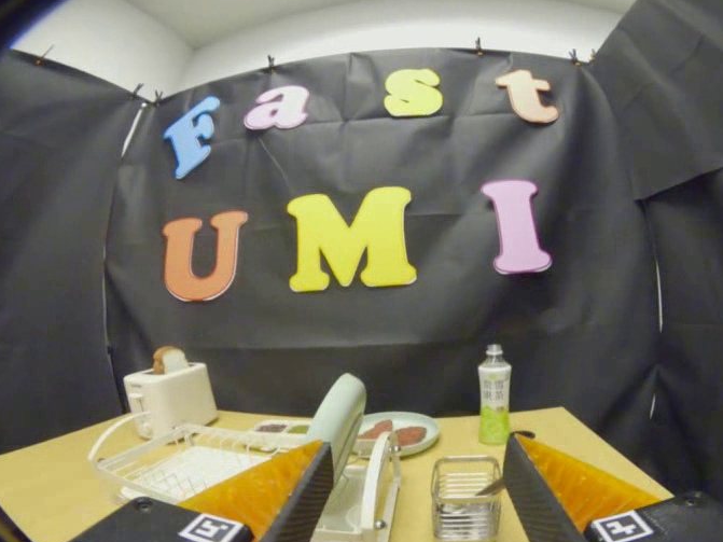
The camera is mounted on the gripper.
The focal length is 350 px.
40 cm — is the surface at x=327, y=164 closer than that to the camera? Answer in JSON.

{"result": false}

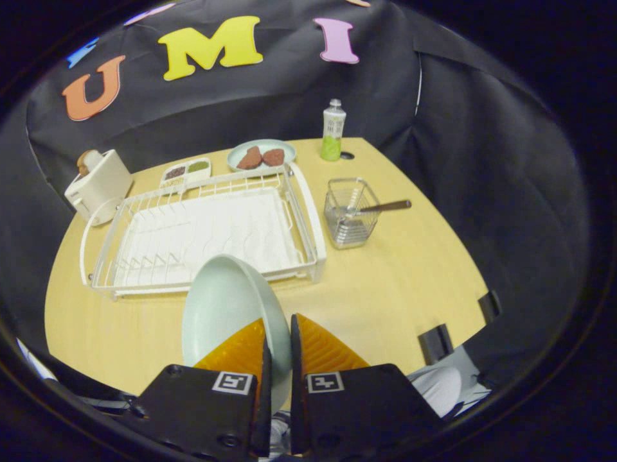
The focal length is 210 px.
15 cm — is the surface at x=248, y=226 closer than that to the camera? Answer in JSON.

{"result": false}

